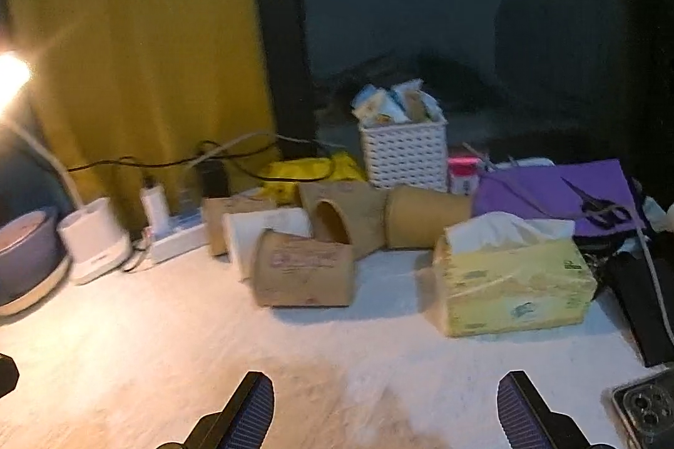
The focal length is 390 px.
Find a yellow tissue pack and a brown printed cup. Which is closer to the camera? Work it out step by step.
Yellow tissue pack: pixel (510, 274), depth ≈ 27.6 cm
Brown printed cup: pixel (304, 276), depth ≈ 31.1 cm
Compare the depths: 27.6 < 31.1
Answer: yellow tissue pack
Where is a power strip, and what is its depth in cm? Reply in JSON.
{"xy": [174, 236], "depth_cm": 43.7}
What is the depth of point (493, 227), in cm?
29.9
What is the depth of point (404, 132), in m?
0.421
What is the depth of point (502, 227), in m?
0.298
